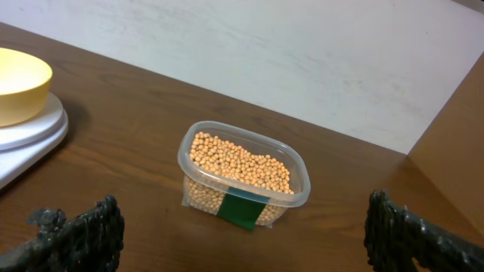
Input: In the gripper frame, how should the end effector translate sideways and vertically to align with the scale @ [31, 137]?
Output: 22.5 cm left; 4.0 cm down
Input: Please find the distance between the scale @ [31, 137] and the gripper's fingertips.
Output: roughly 28.1 cm
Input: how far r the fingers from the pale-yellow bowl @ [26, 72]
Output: roughly 35.0 cm
